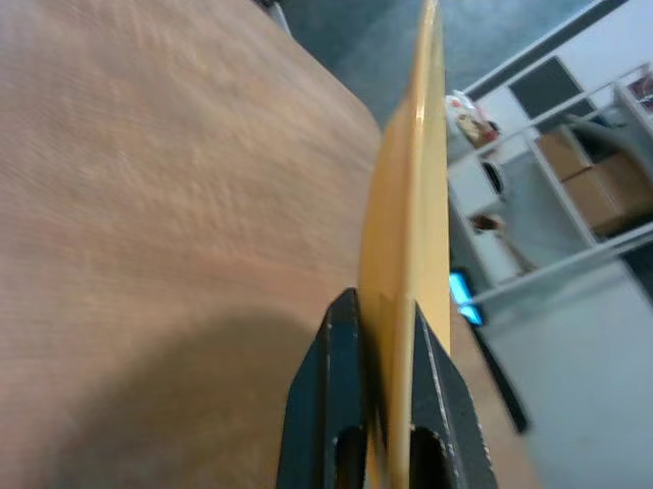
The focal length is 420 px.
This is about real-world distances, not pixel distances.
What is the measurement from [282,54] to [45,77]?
1.139 feet

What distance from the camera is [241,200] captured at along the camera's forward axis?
0.26 metres

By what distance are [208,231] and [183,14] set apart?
0.21 meters

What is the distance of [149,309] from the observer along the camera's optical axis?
166 millimetres

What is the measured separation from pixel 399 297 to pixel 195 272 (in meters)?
0.14

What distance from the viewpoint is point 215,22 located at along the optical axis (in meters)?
0.38

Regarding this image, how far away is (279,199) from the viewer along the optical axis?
0.30 m

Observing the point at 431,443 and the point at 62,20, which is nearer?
the point at 431,443

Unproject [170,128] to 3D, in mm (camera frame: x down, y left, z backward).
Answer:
(-65, 91, -237)

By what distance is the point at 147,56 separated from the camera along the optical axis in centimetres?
25.6

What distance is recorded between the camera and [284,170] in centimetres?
33.0

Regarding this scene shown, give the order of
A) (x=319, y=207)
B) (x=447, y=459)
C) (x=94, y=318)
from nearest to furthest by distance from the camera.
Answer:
(x=447, y=459) < (x=94, y=318) < (x=319, y=207)

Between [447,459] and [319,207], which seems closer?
[447,459]

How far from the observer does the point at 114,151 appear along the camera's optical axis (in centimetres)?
19.3

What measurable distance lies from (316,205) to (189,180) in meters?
0.14

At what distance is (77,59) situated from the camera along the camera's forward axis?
0.20m

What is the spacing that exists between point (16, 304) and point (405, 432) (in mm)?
128

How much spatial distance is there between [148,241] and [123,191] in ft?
0.09

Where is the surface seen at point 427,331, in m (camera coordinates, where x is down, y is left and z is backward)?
(0.017, -0.019, -0.080)

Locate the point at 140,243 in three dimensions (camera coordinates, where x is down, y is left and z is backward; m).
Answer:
(0.001, 0.082, -0.178)

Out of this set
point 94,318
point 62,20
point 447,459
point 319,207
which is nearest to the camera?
point 447,459

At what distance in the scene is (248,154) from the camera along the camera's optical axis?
0.30m

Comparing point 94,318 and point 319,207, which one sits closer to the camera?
point 94,318
